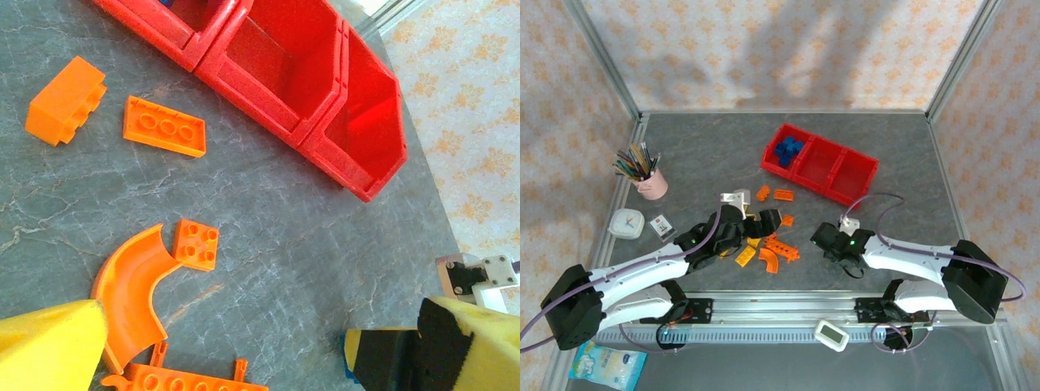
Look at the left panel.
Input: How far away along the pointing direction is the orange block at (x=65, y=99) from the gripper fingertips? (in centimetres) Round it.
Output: about 12 cm
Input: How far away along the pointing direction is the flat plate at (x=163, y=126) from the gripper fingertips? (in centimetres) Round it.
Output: about 18 cm
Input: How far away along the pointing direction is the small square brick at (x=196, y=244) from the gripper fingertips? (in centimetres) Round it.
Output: about 12 cm
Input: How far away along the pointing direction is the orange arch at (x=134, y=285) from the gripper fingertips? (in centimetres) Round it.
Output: about 8 cm
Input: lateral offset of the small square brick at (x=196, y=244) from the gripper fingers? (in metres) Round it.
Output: left by 0.05 m
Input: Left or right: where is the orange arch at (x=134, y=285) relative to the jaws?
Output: left
